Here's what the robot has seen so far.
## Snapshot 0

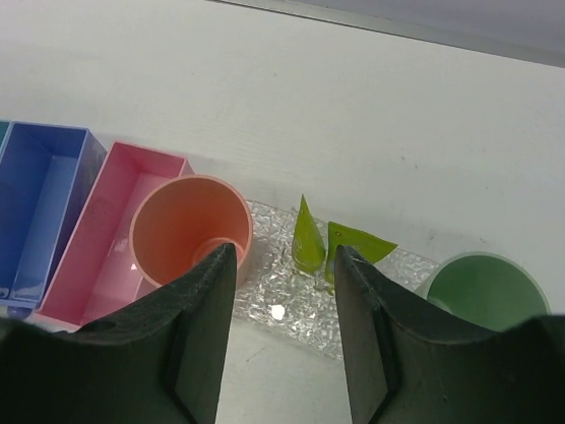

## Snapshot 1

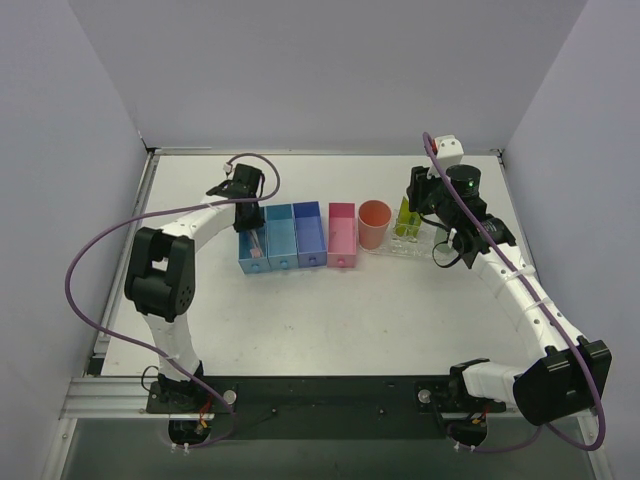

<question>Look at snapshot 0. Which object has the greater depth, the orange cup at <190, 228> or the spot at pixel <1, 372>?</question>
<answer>the orange cup at <190, 228></answer>
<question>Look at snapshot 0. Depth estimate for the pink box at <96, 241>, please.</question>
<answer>0.383 m</answer>
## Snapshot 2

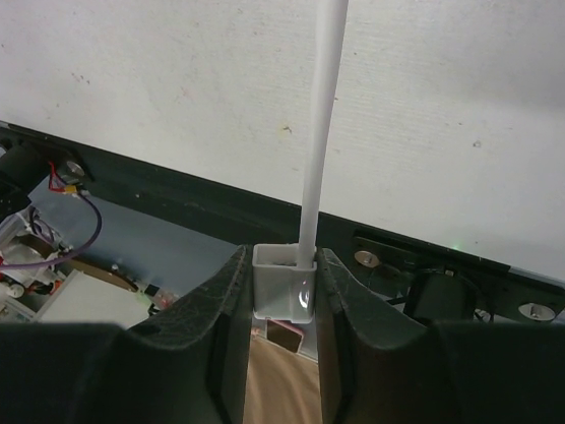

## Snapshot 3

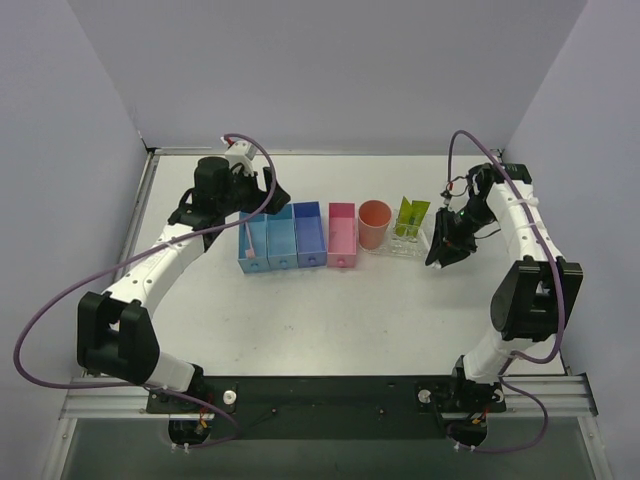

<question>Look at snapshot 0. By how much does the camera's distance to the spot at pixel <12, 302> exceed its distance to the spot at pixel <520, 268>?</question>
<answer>0.054 m</answer>
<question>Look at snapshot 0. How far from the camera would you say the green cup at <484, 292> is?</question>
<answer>0.319 m</answer>
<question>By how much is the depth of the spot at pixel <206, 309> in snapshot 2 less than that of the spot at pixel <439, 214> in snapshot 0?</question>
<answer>0.335 m</answer>
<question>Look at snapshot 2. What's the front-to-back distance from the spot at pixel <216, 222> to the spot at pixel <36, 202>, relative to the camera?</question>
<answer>0.347 m</answer>
